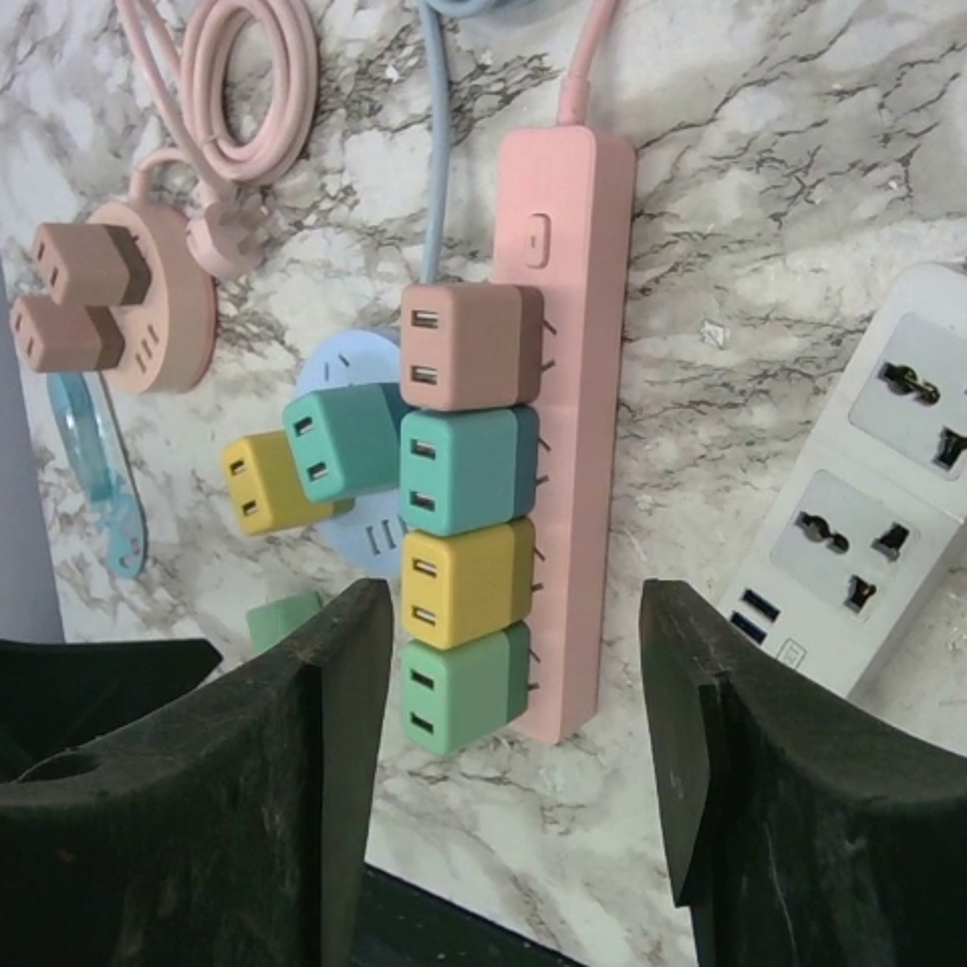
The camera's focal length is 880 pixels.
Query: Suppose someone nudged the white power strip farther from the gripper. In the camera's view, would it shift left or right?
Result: right
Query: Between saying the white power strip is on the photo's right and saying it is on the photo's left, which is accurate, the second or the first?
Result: the first
